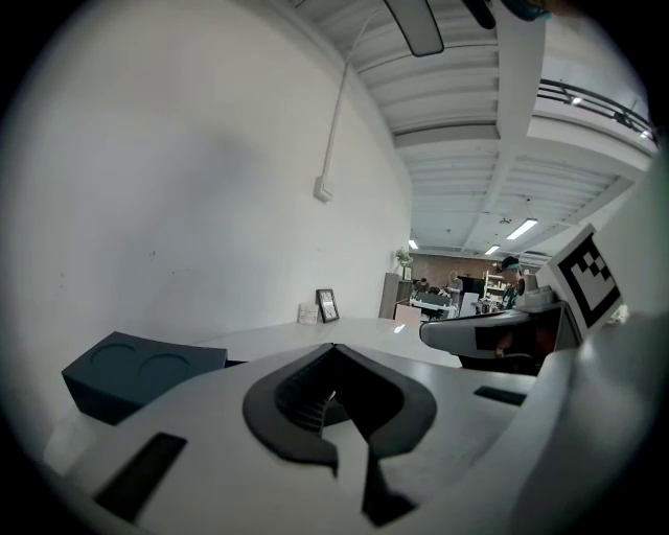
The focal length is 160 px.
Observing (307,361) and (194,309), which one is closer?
(307,361)

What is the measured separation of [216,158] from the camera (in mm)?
318

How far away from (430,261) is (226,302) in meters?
5.60

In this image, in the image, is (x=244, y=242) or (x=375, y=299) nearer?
(x=244, y=242)

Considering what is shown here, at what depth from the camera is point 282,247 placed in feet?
1.77

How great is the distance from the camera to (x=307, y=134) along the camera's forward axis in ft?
1.78

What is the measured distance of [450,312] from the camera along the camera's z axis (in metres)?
3.60

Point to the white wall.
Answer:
(189, 188)

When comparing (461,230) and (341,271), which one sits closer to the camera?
(341,271)

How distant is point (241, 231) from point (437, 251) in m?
5.63

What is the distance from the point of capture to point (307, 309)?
0.62m

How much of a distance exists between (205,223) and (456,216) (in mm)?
4640

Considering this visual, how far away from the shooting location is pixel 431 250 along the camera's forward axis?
4.75 metres

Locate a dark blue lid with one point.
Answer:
[140, 369]

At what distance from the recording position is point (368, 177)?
1005 mm

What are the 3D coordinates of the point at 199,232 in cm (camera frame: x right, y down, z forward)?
(-34.3, -8.9, 32.4)

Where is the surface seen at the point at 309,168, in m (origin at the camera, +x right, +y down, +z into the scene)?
(-0.101, -0.409, 0.588)

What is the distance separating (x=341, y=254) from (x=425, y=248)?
5009 millimetres

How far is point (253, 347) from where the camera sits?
0.37 m
